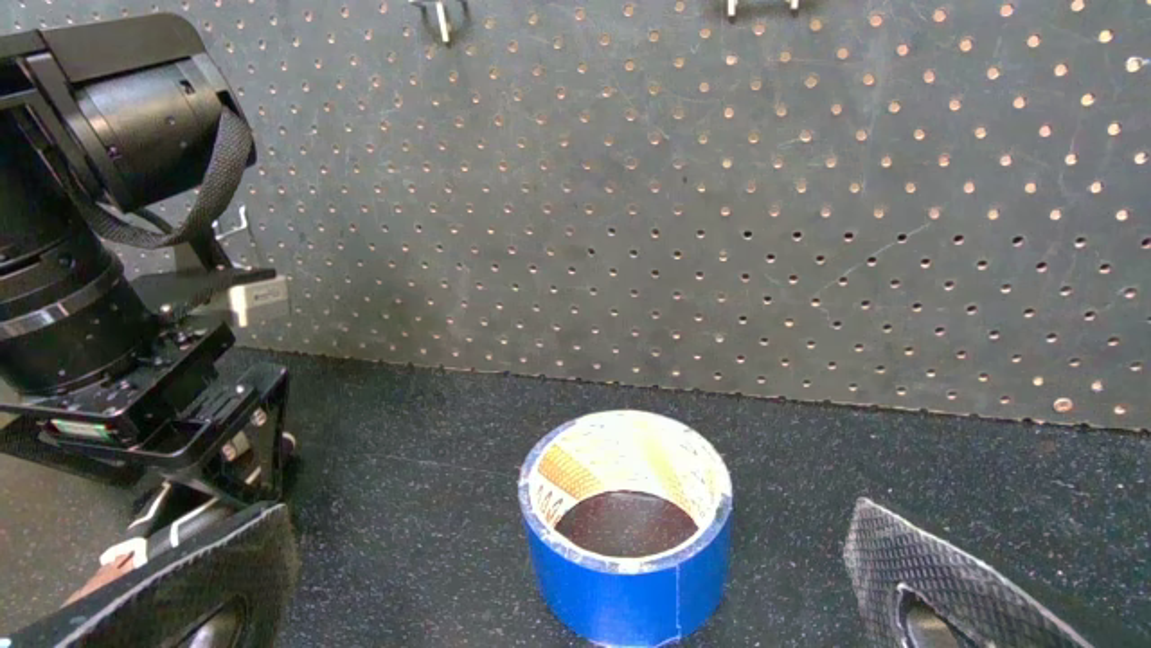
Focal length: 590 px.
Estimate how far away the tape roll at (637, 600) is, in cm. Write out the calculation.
Physical size ≈ 8.0 cm
Opposite edges: (527, 528), (729, 528)
Size in pixels = 729 - 527 = 202 px
Distance from the camera = focal length * physical size / size in pixels = 590 * 8.0 / 202 = 23.4 cm
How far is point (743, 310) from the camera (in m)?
0.351
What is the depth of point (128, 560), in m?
0.284
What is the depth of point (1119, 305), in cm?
29.6
